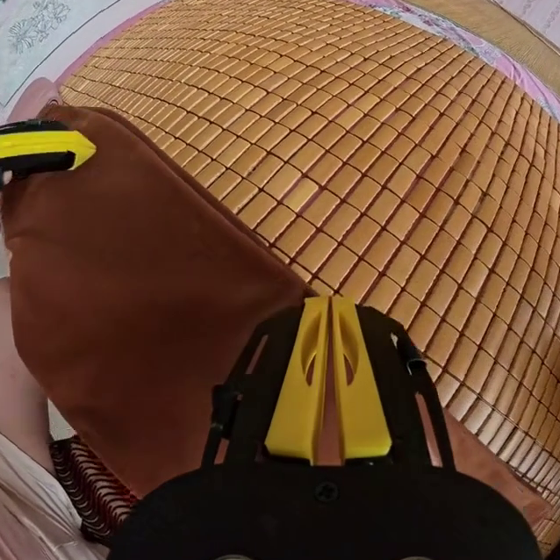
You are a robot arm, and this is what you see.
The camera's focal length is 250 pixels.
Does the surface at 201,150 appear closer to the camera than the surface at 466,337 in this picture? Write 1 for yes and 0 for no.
0

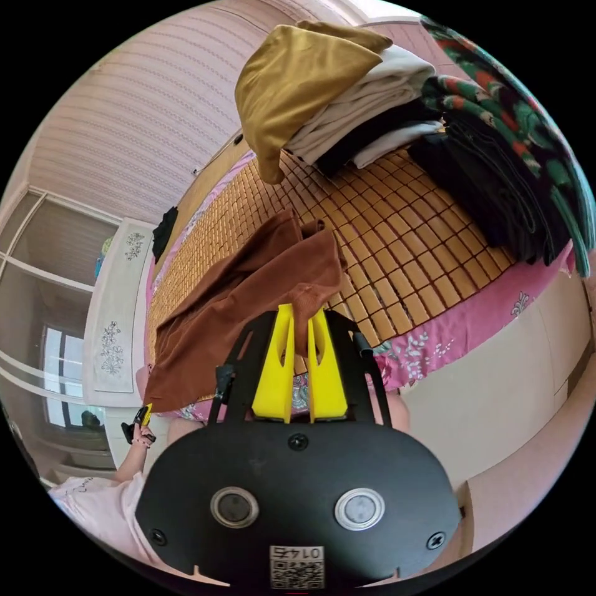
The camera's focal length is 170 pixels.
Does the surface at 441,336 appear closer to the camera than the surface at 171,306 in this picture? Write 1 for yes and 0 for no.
1

